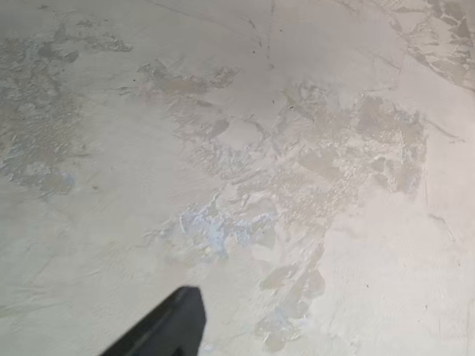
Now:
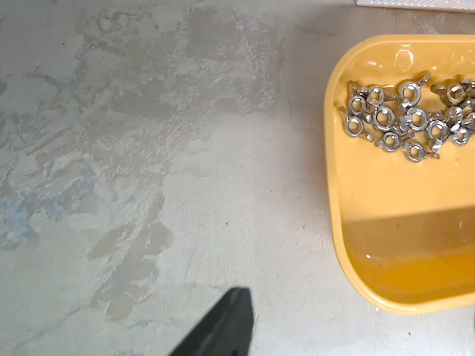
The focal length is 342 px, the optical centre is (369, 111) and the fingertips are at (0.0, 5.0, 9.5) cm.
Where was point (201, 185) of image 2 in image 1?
[352, 245]
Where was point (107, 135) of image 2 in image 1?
[291, 183]
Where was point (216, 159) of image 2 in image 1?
[366, 225]
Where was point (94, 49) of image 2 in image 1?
[293, 111]
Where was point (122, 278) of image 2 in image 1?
[282, 313]
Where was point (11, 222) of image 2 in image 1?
[211, 239]
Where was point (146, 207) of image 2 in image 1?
[309, 253]
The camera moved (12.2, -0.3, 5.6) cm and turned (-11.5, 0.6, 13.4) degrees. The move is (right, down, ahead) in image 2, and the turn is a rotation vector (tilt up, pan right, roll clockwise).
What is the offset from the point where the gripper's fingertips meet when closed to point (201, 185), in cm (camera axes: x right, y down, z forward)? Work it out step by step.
In image 1: (352, 245)
Lens distortion: small
Corrected for the turn = (352, 245) rotated by (11.5, -0.6, -13.4) degrees = (372, 172)
Parallax in x = 372 − 201 = 171 px
Pixels from centre = 372 − 369 = 3 px
Depth = (focal length × move right − pixels from centre × move ahead) / parallax = (342 × 12.2 − 3 × 5.6) / 171 = (4172.4 − 16.8) / 171 = 4155.6 / 171 = 24.3 cm
Right of the camera ≈ -11.9 cm
Down from the camera ≈ 4.9 cm
From the fingertips = (right, down, depth) − fingertips = (-11.9, 4.9, 24.3) − (0.0, 5.0, 9.5) = (-11.9, -0.1, 14.8) cm
Is that point where the fingertips would close? no
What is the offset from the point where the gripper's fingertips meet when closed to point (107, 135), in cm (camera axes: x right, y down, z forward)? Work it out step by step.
In image 1: (291, 183)
Lens distortion: small
Corrected for the turn = (291, 183) rotated by (11.5, -0.6, -13.4) degrees = (300, 130)
Parallax in x = 300 − 107 = 193 px
Pixels from centre = 300 − 369 = -69 px
Depth = (focal length × move right − pixels from centre × move ahead) / parallax = (342 × 12.2 − (-69) × 5.6) / 193 = (4172.4 − (-386.4)) / 193 = 4558.8 / 193 = 23.6 cm
Right of the camera = (x − centre x) × depth / focal length = (107 − 369) × 23.6 / 342 = -18.1 cm
Down from the camera = (y − centre y) × depth / focal length = (135 − 111) × 23.6 / 342 = 1.7 cm
From the fingertips = (right, down, depth) − fingertips = (-18.1, 1.7, 23.6) − (0.0, 5.0, 9.5) = (-18.1, -3.3, 14.1) cm
Is that point where the fingertips would close? no
